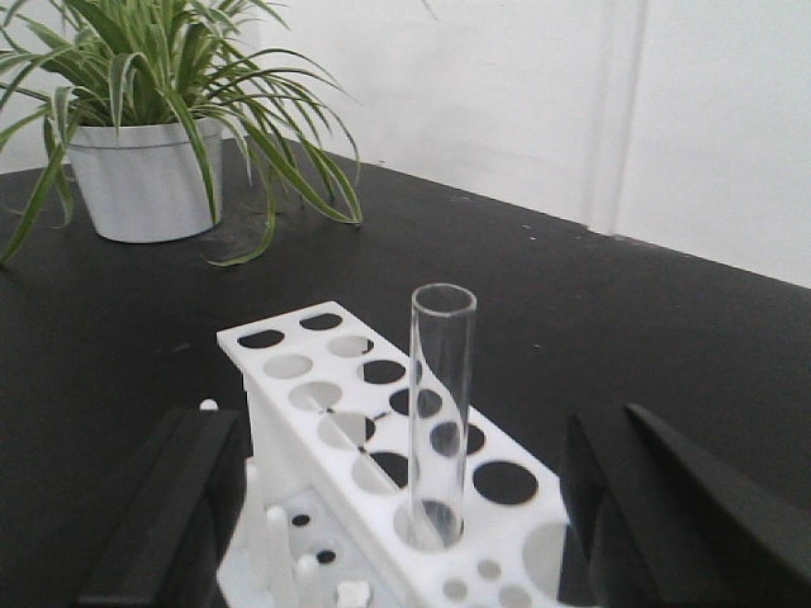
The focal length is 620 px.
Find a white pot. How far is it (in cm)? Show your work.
Pixel: (140, 177)
Opposite edges: (125, 127), (154, 241)
Size in the image = √((154 - 125)² + (241 - 127)²) = 118 px
Physical size ≈ 12.7 cm
Depth = focal length × physical size / size in the image = 620 × 12.7 / 118 = 66.7 cm
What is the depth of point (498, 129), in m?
0.817
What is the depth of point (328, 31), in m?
1.014
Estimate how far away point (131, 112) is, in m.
0.633
